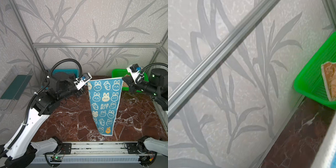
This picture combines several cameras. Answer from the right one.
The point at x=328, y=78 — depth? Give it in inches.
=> 28
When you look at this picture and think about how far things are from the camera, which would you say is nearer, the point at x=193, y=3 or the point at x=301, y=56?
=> point at x=193, y=3
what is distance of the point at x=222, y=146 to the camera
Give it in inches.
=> 26
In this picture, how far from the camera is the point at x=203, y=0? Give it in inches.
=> 23
